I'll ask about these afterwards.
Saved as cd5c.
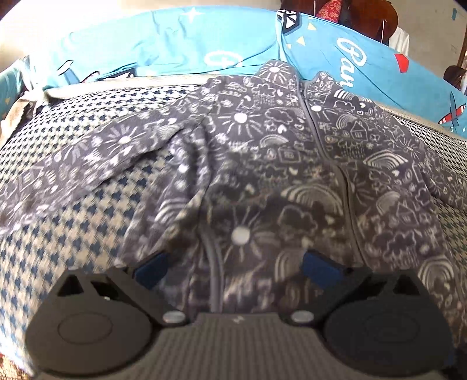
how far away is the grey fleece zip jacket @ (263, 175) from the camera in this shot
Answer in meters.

It's roughly 0.234 meters from the lens.

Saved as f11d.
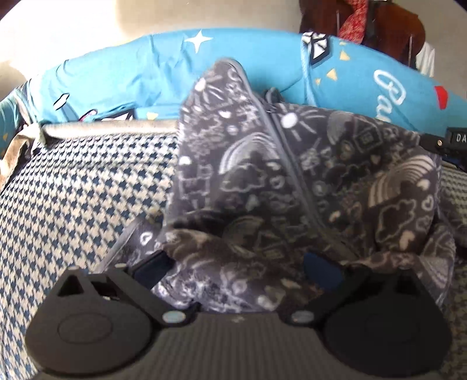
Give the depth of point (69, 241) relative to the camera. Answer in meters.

It's about 0.214 meters away.

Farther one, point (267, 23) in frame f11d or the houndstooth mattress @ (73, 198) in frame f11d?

Looks like point (267, 23) in frame f11d.

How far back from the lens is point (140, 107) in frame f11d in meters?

Estimated at 0.345 meters.

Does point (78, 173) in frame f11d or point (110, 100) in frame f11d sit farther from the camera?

Point (110, 100) in frame f11d is the more distant one.

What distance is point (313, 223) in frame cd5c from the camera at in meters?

Somewhere near 0.193 meters.

